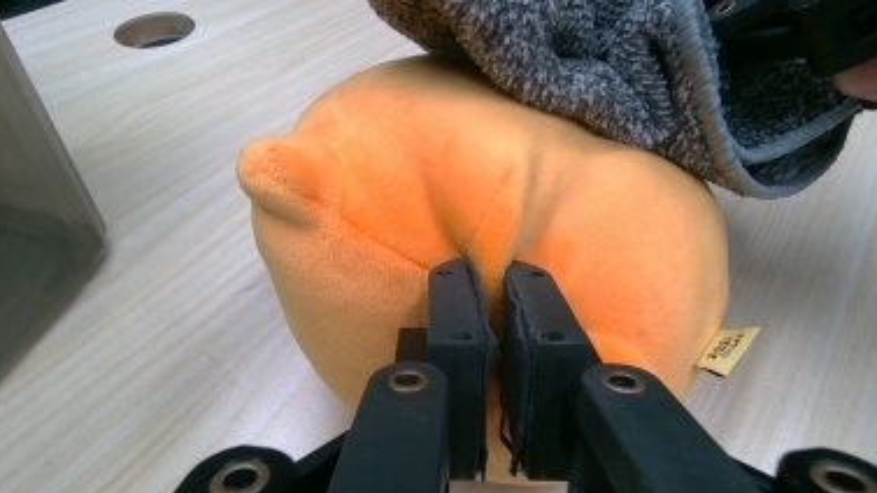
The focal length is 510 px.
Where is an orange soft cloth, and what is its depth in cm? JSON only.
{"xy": [422, 173], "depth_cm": 12.5}
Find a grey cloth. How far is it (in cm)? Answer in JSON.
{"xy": [605, 63], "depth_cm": 13.0}
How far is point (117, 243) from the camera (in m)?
0.21
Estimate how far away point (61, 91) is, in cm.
28.0
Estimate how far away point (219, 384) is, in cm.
17.3
